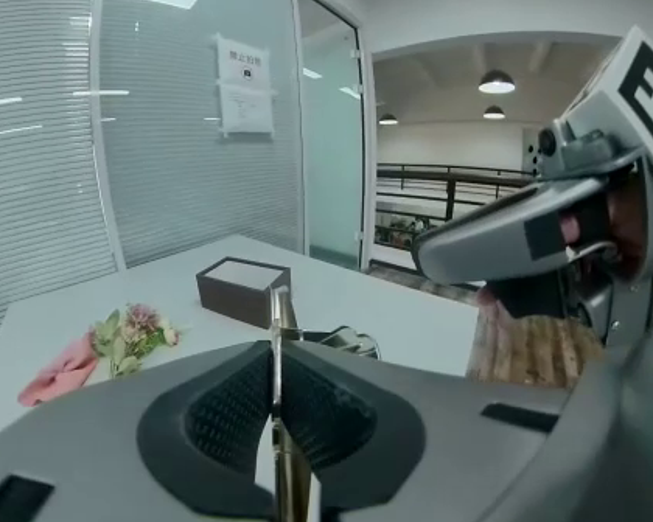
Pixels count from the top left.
For point x=120, y=188 and point x=459, y=90, which is farther from the camera?
Point x=459, y=90.
Tell me: point x=112, y=283 or point x=352, y=207, which is nearer the camera?
Point x=112, y=283.
What distance separates point x=297, y=98 from the camera?
4.0 feet.
Give the depth of point x=457, y=269 relative to the camera.
0.4 feet.
